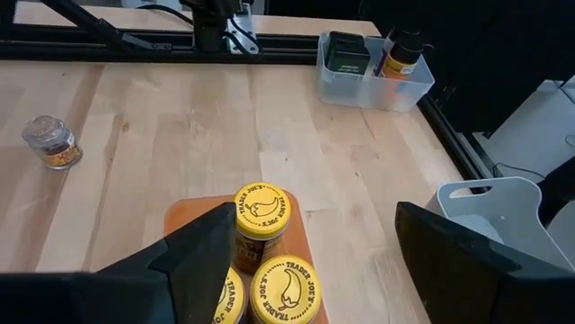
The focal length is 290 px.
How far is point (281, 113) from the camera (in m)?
0.466
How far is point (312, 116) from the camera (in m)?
0.473
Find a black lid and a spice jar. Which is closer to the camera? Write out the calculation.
Black lid: pixel (406, 50), depth ≈ 43.1 cm
Spice jar: pixel (47, 134), depth ≈ 31.6 cm
Compare the depths: 31.6 < 43.1
Answer: spice jar
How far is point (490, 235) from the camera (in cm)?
37.3
